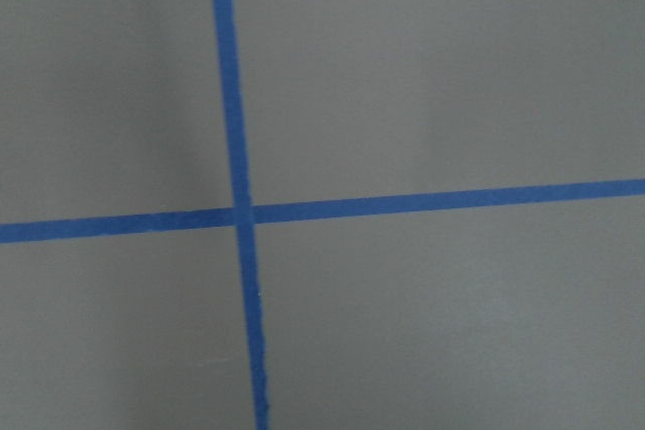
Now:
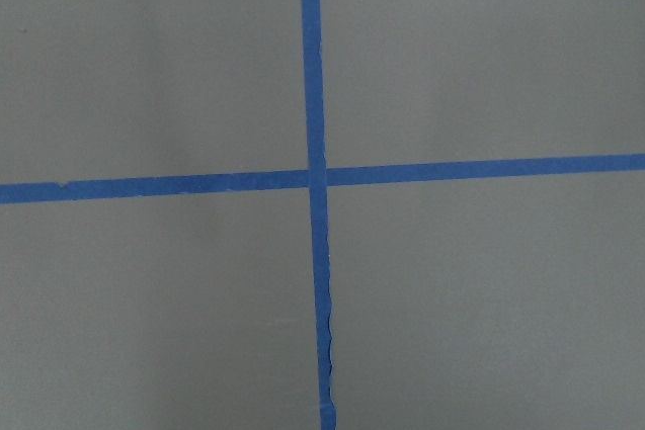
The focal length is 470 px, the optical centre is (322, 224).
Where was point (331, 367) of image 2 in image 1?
[267, 406]
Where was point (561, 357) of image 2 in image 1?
[504, 386]
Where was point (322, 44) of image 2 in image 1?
[242, 78]
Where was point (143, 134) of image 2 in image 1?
[57, 177]
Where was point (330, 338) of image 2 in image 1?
[264, 376]
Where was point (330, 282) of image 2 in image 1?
[262, 320]
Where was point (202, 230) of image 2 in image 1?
[124, 272]
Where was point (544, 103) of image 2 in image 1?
[477, 132]
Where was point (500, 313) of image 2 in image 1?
[440, 344]
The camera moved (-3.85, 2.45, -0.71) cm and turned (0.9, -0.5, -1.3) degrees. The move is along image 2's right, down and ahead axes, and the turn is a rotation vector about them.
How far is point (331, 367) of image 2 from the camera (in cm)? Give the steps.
Same point in image 1: (267, 406)
Lens distortion: small
With the camera's turn undone = (267, 406) rotated by (-0.9, 0.5, 1.3) degrees = (267, 413)
Shift in x = 267 - 331 = -64 px
Pixels from centre = 267 - 322 = -55 px
Depth = (focal length · move right - pixels from centre · move ahead) / shift = (470 · (-3.85) - (-55) · (-0.71)) / (-64) = (-1809.5 - 39.05) / (-64) = -1848.55 / (-64) = 28.9 cm
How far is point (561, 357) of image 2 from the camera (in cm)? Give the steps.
Same point in image 1: (504, 386)
Lens distortion: small
With the camera's turn undone = (504, 386) rotated by (-0.9, 0.5, 1.3) degrees = (506, 399)
Shift in x = 506 - 561 = -55 px
Pixels from centre = 506 - 322 = 184 px
Depth = (focal length · move right - pixels from centre · move ahead) / shift = (470 · (-3.85) - 184 · (-0.71)) / (-55) = (-1809.5 - (-130.64)) / (-55) = -1678.86 / (-55) = 30.5 cm
